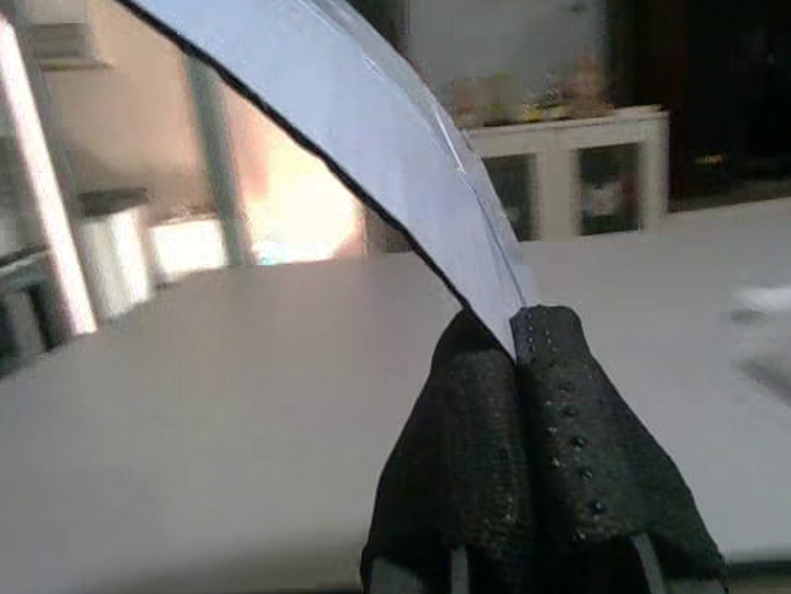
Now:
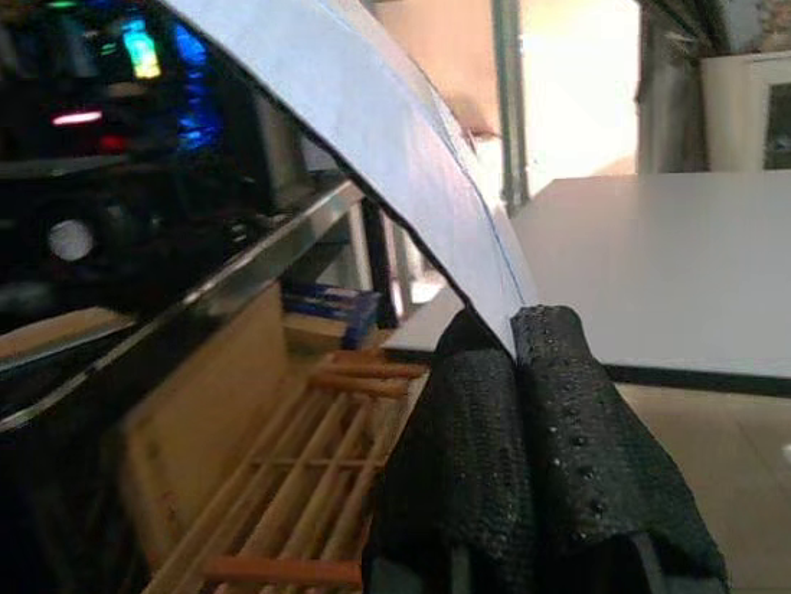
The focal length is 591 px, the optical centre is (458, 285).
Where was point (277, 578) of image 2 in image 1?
out of view
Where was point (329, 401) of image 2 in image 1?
out of view
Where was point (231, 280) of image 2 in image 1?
out of view
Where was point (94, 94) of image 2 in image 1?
out of view
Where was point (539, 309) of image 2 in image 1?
on the gripper
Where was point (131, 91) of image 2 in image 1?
out of view
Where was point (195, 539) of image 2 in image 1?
out of view
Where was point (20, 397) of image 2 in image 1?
out of view
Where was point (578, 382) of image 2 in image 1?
on the gripper
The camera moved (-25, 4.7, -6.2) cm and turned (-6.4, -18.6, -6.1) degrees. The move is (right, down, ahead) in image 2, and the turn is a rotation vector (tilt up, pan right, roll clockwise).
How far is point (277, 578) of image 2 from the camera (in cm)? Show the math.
Match in image 1: out of view, so can't triangulate
Estimated depth ≈ 53.9 cm
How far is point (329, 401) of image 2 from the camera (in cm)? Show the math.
Match in image 1: out of view, so can't triangulate
Estimated depth ≈ 86.2 cm
